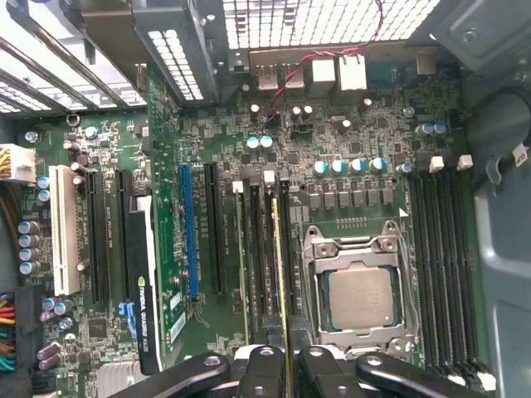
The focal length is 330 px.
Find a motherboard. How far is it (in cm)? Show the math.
Position in the image: (226, 228)
Edge pixels: (38, 238), (474, 227)
Size in the image = √((474 - 38)² + (238 - 227)²) = 436 px
Actual size ≈ 30.9 cm
Distance from the camera = focal length · actual size / size in the image = 330 · 30.9 / 436 = 23.4 cm
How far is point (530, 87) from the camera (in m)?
0.185
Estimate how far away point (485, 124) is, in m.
0.220
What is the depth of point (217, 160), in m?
0.234
